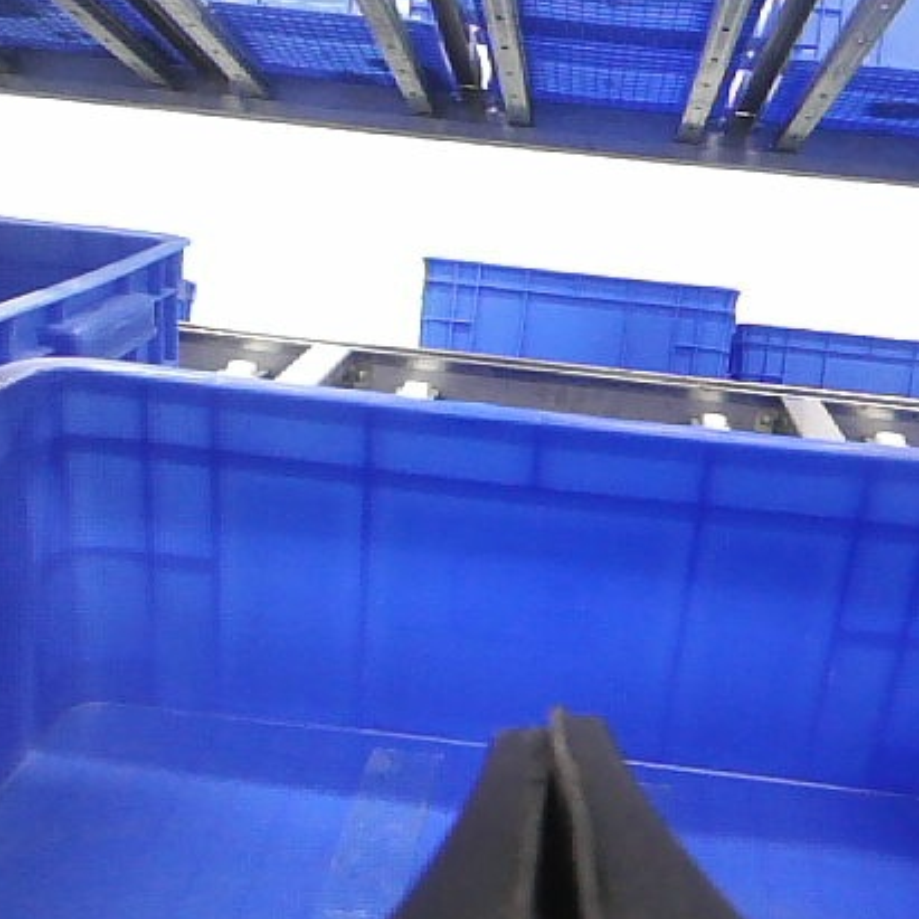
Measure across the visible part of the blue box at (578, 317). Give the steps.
Physical size ≈ 42.4 cm
Edges: (424, 301), (733, 334)
Size in the image = sqrt((733 - 424)^2 + (334 - 301)^2) = 311 px
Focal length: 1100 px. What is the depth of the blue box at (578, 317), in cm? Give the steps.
Depth = focal length * physical size / size in the image = 1100 * 42.4 / 311 = 150.0 cm
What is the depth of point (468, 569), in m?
0.47
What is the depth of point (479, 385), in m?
1.13
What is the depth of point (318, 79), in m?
2.04
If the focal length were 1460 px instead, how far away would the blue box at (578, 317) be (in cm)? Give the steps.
Depth = focal length * physical size / size in the image = 1460 * 42.4 / 311 = 199.0 cm
